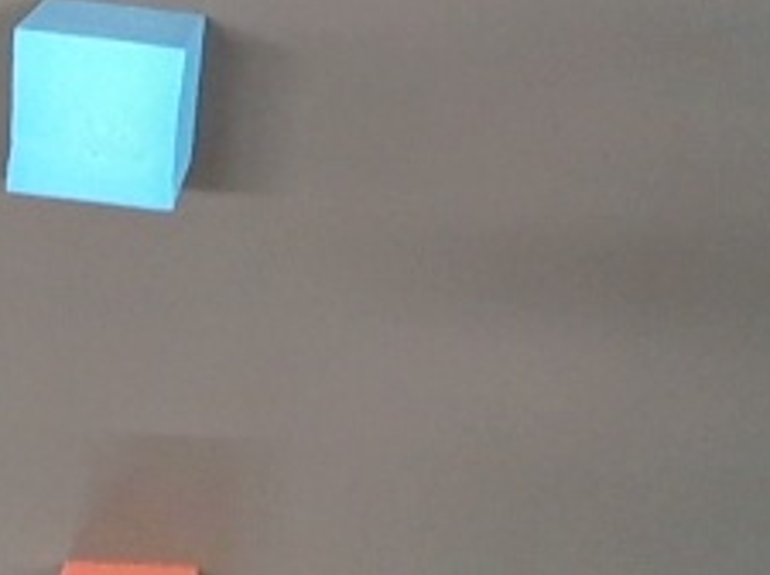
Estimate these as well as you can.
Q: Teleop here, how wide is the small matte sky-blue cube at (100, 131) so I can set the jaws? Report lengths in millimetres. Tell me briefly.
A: The small matte sky-blue cube at (100, 131): about 62 mm.
